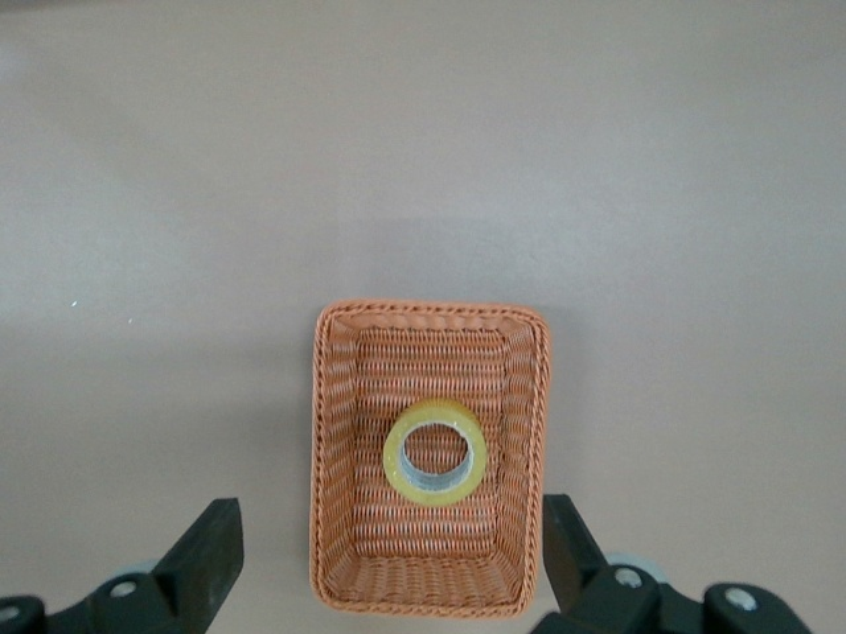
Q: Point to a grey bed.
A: Can't see any grey bed
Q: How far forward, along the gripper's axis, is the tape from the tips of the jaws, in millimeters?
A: 377
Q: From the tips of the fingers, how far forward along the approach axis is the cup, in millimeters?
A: Not found
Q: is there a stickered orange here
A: No
